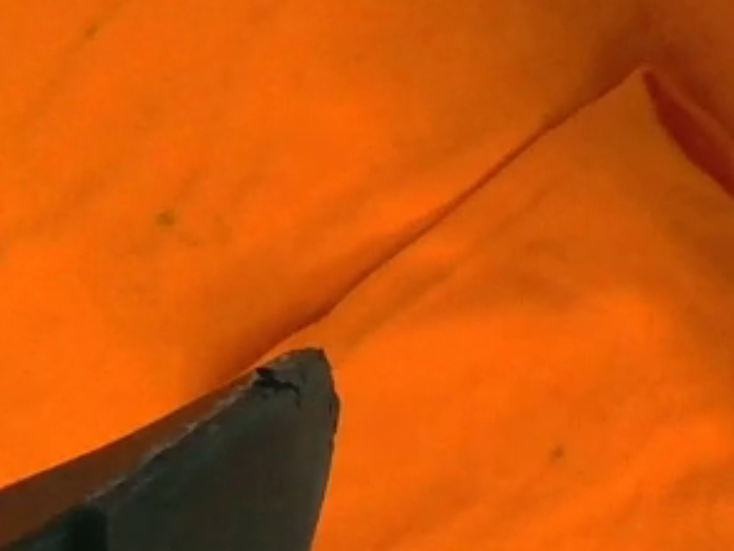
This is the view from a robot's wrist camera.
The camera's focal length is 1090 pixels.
depth of pixel (197, 512)
[meters] Just the number. 0.114
For the log: distance between pixel (300, 217) and pixel (476, 524) in meters? Just the number. 0.083
which of pixel (154, 413) and pixel (300, 217) does the camera see from farther away pixel (154, 413)
depth of pixel (277, 310)
[meters] Just the number. 0.273
Quick check: how far is pixel (157, 84) from pixel (277, 310) in meters? Just the number. 0.059
Please tell me the depth of pixel (476, 524) as seen from the camera. [meters] Just the number. 0.263
Is distance camera to pixel (74, 328) smaller than 0.4 m? Reply YES or NO. YES
Report the point-to-point distance between pixel (197, 512) and pixel (154, 413). [meters] Just the number. 0.199
